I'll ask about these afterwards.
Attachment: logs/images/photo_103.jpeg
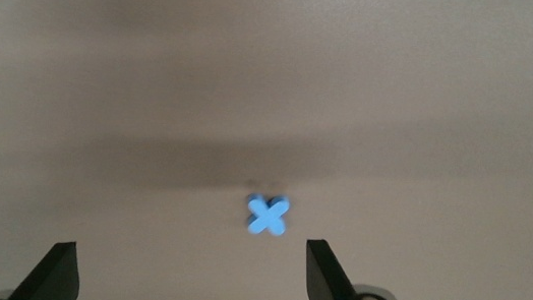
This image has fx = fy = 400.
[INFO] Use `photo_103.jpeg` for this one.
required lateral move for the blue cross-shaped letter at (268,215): Right.
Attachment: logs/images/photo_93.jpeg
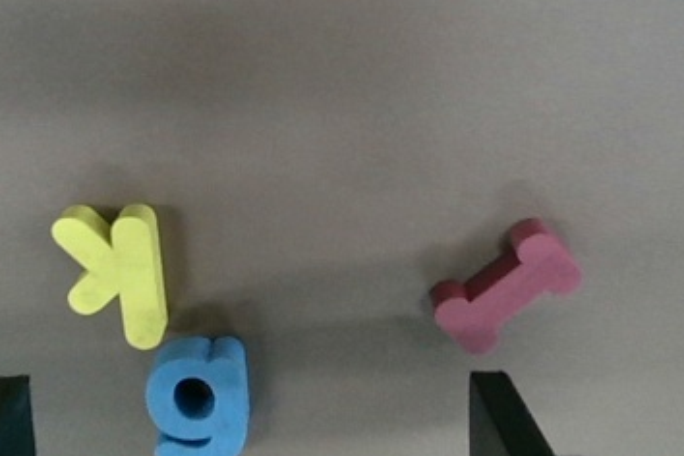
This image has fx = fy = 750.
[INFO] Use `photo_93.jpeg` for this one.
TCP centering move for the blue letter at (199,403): 13 mm left, then 11 mm down.
